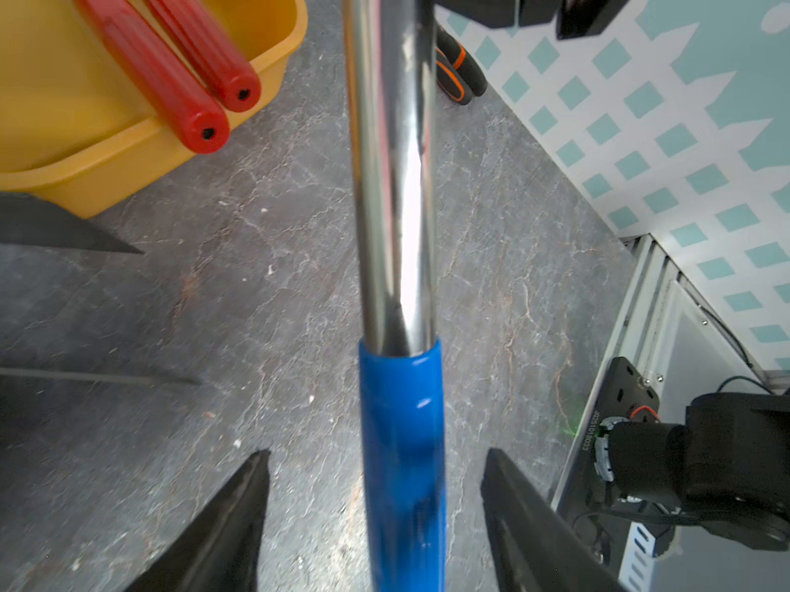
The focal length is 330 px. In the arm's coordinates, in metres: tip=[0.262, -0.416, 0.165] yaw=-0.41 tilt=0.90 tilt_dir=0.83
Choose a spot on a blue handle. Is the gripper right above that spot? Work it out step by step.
Blue handle: at (402, 383)
Where the gripper would land: (374, 475)
Gap right in the image ~ -0.001 m
Gap up in the image ~ 0.022 m
Image right, in the arm's axes = (cos(yaw), sin(yaw)) = (cos(-0.41), sin(-0.41)) = (0.917, -0.399)
Image up, in the arm's axes = (-sin(yaw), cos(yaw)) = (0.399, 0.917)
Move = gap right * image right + gap up * image up = -0.001 * (0.917, -0.399) + 0.022 * (0.399, 0.917) = (0.008, 0.021) m
New position = tip + move = (0.262, -0.416) + (0.008, 0.021) = (0.270, -0.395) m
Length of the move = sqrt(0.008**2 + 0.021**2) = 0.022 m
Lined up (within 0.02 m)? 0.022 >= 0.02, so no
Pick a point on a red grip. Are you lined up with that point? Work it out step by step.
Red grip: at (185, 105)
Where the gripper would land: (374, 475)
Gap right in the image ~ -0.079 m
Gap up in the image ~ 0.144 m
Image right, in the arm's axes = (cos(yaw), sin(yaw)) = (cos(-0.41), sin(-0.41)) = (0.917, -0.399)
Image up, in the arm's axes = (-sin(yaw), cos(yaw)) = (0.399, 0.917)
Move = gap right * image right + gap up * image up = -0.079 * (0.917, -0.399) + 0.144 * (0.399, 0.917) = (-0.015, 0.164) m
New position = tip + move = (0.262, -0.416) + (-0.015, 0.164) = (0.247, -0.252) m
Length of the move = sqrt((-0.015)**2 + 0.164**2) = 0.165 m
Lined up (within 0.02 m)? 0.165 >= 0.02, so no
